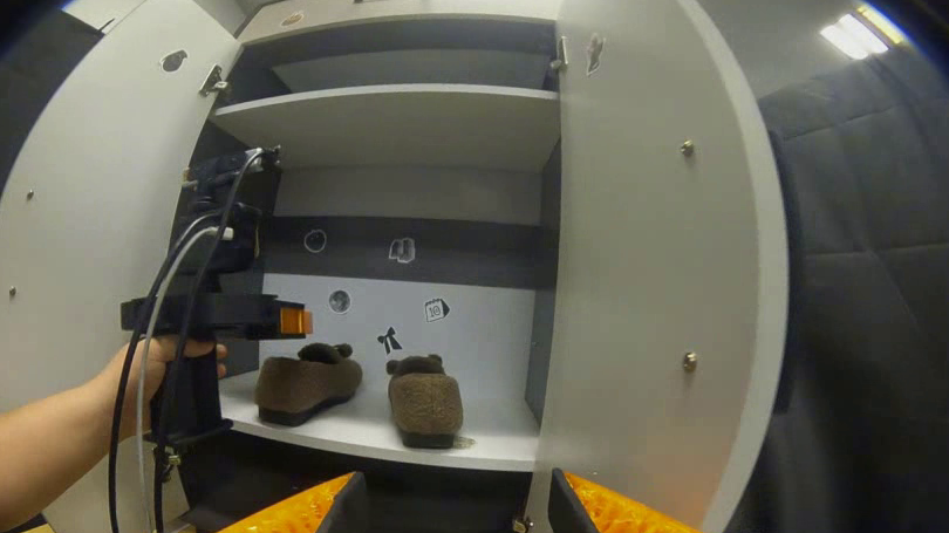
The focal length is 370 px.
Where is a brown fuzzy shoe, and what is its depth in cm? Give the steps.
Pixel: (420, 388)
Opposite edges: (391, 407), (460, 398)
Size in the image = √((460 − 391)² + (407 − 398)²) = 70 px
Actual size ≈ 7.4 cm
Distance from the camera = focal length × actual size / size in the image = 370 × 7.4 / 70 = 39.1 cm
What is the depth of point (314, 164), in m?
0.599
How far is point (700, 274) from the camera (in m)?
0.118
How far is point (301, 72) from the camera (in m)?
0.475
